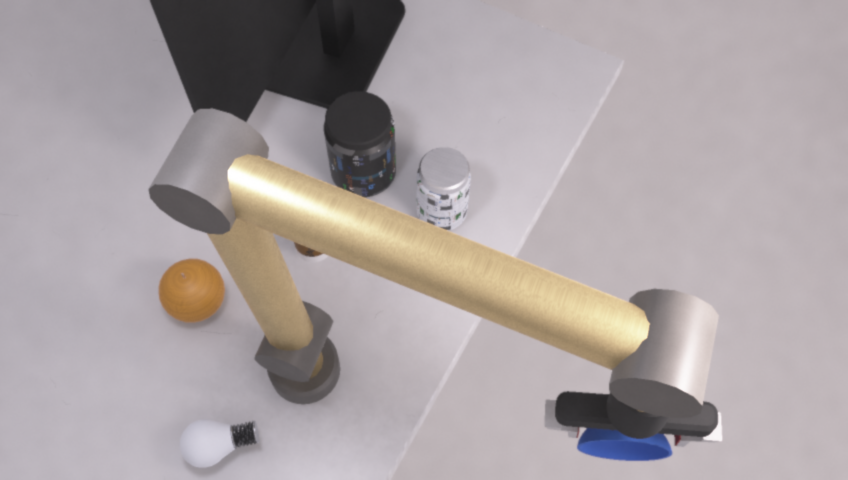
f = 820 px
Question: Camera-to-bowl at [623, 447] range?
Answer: ~80.3 cm

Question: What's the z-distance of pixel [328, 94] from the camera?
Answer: ~111.9 cm

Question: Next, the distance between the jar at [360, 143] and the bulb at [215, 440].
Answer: ~36.6 cm

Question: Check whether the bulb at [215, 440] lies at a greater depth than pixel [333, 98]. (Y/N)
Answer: N

